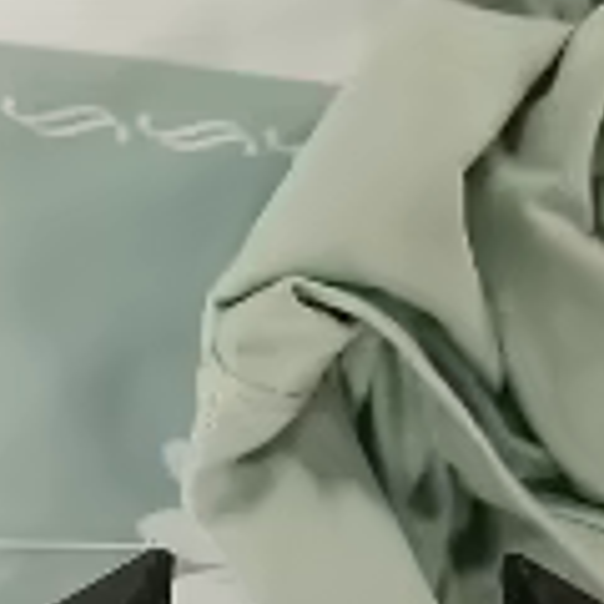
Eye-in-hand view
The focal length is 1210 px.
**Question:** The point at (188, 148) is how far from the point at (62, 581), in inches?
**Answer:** ~4.8 in

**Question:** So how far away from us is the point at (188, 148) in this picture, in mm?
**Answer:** Maybe 335 mm.

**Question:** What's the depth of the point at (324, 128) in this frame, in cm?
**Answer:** The point at (324, 128) sits about 32.9 cm away.

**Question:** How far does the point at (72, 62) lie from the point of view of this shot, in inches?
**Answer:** Its depth is about 13.0 in.

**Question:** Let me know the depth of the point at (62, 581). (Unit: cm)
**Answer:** The point at (62, 581) sits about 31.6 cm away.

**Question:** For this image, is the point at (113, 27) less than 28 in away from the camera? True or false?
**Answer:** true

